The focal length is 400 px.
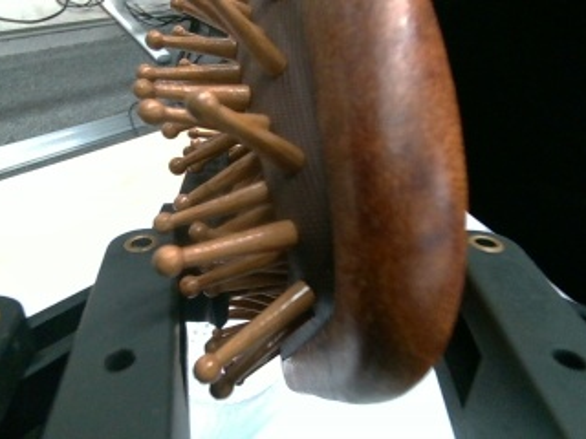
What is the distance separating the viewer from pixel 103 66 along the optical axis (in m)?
1.421

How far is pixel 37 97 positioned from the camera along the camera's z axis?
121.8cm

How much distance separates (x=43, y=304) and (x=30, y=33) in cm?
153.5

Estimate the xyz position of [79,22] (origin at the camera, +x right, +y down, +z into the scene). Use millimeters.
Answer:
(-859, -793, 1523)

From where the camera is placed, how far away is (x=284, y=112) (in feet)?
0.232

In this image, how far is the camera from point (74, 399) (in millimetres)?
47

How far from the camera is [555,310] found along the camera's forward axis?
6.8 centimetres

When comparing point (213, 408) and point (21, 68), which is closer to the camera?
point (213, 408)

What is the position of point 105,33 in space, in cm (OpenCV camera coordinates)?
(-76.3, -75.7, 154.8)

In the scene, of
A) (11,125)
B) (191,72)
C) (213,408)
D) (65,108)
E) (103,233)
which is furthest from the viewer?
(65,108)

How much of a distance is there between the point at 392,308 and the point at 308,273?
20 millimetres

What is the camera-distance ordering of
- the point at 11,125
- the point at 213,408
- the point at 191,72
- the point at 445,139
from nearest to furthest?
the point at 445,139
the point at 191,72
the point at 213,408
the point at 11,125

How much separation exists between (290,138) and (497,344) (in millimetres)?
47

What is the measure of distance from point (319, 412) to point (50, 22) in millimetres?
1743

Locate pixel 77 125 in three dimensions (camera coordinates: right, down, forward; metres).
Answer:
(-0.688, -0.302, 1.213)

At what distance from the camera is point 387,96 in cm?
5.0

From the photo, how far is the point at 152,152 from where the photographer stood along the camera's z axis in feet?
1.469

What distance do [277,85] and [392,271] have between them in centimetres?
4.1

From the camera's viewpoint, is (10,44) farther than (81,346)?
Yes

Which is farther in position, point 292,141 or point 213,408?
point 213,408

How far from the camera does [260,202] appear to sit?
3.14 inches

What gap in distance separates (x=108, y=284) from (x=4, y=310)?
0.016m

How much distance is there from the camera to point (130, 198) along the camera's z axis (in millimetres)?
396
